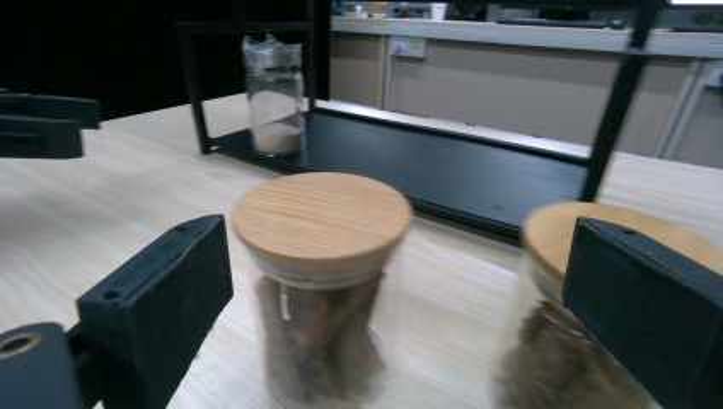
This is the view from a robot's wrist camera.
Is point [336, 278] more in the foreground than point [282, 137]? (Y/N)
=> Y.
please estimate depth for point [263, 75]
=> 361 millimetres.
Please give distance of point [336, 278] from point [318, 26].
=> 1572 millimetres.
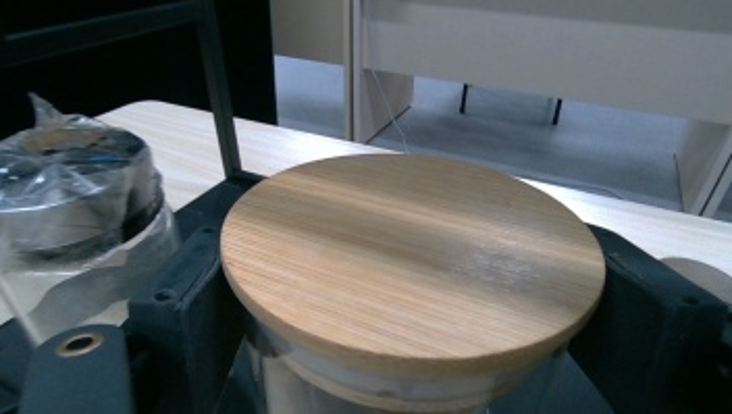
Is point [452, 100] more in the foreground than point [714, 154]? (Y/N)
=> N.
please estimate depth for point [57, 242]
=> 125 millimetres.
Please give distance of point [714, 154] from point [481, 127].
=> 880 millimetres.
